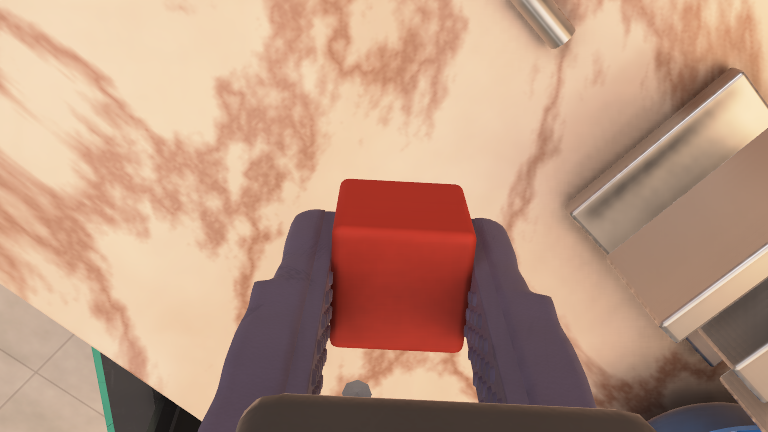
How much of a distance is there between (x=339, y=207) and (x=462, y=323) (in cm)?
3.7

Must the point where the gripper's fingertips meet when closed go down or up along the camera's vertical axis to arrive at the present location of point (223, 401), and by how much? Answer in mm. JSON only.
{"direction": "down", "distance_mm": 20}

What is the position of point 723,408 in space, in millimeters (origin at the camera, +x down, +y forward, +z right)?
(93, 320, 164)

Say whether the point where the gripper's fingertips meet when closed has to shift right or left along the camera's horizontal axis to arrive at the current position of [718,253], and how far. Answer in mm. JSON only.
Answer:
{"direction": "right", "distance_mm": 110}

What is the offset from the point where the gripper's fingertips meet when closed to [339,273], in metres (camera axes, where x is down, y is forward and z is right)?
(0.005, -0.030, -0.013)

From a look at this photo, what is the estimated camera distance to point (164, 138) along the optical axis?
10.83 inches

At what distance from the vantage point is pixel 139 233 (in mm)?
292

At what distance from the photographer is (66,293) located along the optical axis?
11.88 inches

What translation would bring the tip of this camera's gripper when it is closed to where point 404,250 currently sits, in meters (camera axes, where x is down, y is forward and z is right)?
(0.000, -0.032, 0.001)

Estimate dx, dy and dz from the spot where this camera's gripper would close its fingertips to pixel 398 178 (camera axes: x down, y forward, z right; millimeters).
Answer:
(-24, 121, 3)

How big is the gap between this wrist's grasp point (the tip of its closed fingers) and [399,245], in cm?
3.2

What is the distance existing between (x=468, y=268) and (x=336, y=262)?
0.090ft

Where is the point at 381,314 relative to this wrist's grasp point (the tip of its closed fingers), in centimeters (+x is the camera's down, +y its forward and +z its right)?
(1.4, -2.5, -0.4)

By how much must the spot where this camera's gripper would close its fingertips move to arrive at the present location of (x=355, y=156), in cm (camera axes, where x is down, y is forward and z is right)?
(-3.3, 11.5, -1.6)

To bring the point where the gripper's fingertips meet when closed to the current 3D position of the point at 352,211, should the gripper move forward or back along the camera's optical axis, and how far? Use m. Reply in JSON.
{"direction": "back", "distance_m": 0.026}

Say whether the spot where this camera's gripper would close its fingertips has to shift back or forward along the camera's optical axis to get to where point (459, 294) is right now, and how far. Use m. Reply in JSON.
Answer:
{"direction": "back", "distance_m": 0.028}

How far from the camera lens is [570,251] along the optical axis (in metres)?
0.310

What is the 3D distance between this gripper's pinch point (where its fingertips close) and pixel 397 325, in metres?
0.029

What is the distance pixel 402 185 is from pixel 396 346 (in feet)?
0.125

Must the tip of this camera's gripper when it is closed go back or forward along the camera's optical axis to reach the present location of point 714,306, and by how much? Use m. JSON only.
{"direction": "forward", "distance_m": 0.052}
